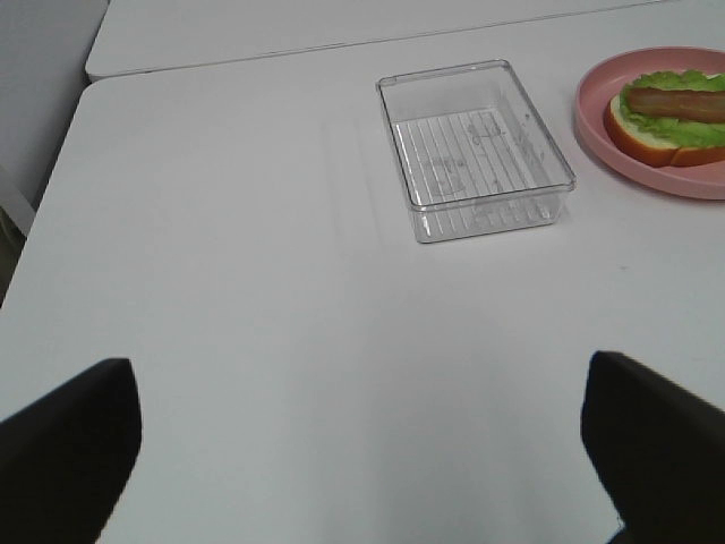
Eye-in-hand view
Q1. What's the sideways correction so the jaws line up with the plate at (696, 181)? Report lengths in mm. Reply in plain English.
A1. The left-right offset of the plate at (696, 181) with respect to the end effector is 281 mm right.

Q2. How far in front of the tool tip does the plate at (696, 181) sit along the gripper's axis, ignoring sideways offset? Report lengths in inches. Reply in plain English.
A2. The forward distance from the fingertips along the tool axis to the plate at (696, 181) is 13.7 in.

